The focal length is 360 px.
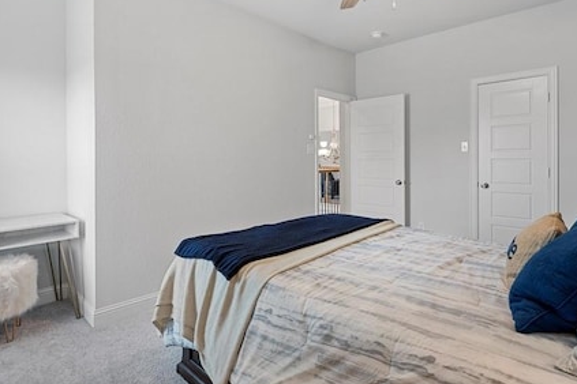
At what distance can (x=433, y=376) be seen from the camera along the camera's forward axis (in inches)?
42.9

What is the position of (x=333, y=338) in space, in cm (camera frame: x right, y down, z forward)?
(15, 50, 131)

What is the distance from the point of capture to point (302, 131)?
4258 mm

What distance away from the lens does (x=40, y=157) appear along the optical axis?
2.92 m

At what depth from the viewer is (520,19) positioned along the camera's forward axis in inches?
145

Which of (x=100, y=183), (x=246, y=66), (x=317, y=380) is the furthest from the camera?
(x=246, y=66)

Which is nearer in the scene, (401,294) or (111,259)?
(401,294)

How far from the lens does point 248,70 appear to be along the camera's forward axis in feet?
11.8

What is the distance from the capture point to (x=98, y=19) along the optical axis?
2510mm

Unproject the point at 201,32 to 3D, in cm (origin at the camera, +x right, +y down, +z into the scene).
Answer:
(-79, -145, 314)

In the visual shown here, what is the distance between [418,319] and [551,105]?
340 cm

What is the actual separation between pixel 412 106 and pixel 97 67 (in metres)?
3.55

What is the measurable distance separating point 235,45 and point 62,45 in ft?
5.01

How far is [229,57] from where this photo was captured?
3.41 meters

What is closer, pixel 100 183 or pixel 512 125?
pixel 100 183

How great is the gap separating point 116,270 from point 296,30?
311 centimetres

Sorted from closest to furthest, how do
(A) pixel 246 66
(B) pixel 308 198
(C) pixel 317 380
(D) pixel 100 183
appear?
(C) pixel 317 380
(D) pixel 100 183
(A) pixel 246 66
(B) pixel 308 198

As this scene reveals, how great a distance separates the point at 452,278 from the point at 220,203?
7.47 ft

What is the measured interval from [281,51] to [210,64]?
103 cm

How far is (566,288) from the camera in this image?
1.12m

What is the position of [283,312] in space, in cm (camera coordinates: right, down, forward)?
(-3, 47, 147)

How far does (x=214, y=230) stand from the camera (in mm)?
3409
